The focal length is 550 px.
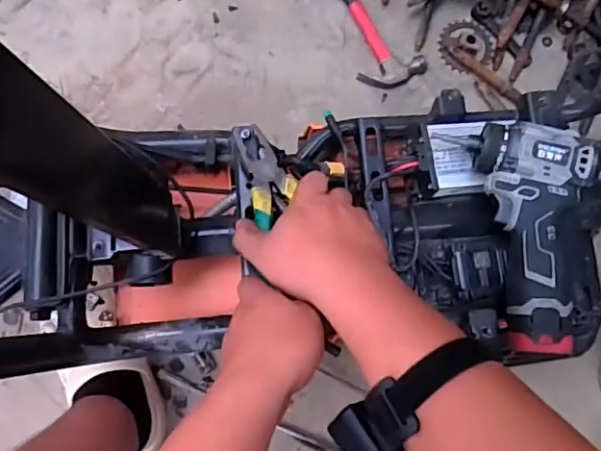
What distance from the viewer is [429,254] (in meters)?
0.560

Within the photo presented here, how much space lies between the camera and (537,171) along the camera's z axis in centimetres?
48.8

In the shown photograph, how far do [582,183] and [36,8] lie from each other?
0.805m

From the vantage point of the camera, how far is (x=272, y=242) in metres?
0.443

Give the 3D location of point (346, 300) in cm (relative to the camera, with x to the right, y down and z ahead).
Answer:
(3.0, 4.9, 36.3)

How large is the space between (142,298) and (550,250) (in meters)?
0.405

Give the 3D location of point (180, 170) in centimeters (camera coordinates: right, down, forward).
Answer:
(-13.2, -6.0, 61.0)

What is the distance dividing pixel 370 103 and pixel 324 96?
2.87 inches

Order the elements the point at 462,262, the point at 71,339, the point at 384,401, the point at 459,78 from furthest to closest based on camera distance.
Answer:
the point at 459,78 → the point at 462,262 → the point at 71,339 → the point at 384,401

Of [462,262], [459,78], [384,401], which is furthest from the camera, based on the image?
[459,78]

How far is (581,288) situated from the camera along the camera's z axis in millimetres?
524

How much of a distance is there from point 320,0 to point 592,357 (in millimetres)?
698

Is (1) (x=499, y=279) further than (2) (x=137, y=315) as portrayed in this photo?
No

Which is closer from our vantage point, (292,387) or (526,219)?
(292,387)

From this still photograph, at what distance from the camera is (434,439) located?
299 mm

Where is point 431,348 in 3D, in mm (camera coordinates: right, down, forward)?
(76, 71, 319)

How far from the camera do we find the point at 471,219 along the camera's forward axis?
1.858 feet

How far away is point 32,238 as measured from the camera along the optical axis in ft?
1.701

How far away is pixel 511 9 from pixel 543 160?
19.40 inches

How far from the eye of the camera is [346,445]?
373 mm

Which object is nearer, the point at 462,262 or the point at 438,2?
the point at 462,262

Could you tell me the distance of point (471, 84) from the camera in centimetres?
87.1

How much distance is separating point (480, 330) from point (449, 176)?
150 millimetres
